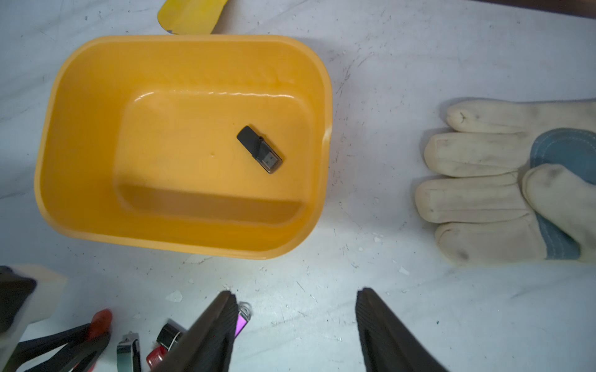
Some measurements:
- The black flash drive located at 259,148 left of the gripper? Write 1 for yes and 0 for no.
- 1
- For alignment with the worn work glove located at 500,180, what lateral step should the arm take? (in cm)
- Right 18.8 centimetres
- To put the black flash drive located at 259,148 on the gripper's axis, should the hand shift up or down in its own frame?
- Up
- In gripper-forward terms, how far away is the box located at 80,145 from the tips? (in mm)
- 132 millimetres
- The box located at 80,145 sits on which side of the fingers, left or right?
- Left
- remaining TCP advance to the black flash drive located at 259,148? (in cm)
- 14.5 centimetres
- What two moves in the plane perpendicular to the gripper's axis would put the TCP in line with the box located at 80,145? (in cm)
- Left 21.0 centimetres, up 2.8 centimetres
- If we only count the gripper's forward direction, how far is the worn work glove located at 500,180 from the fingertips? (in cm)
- 11.1 centimetres
